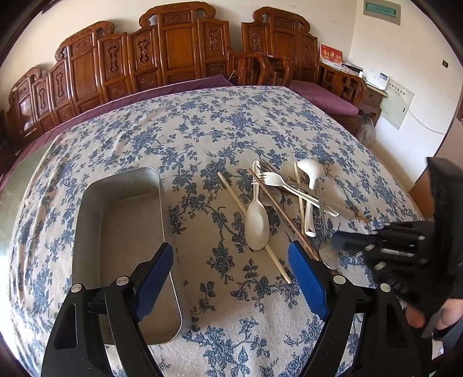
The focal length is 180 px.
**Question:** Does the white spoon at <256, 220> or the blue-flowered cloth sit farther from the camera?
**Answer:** The white spoon.

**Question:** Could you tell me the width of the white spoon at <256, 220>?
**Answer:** Around 2.9 cm.

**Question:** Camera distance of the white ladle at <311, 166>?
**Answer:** Around 27.4 cm.

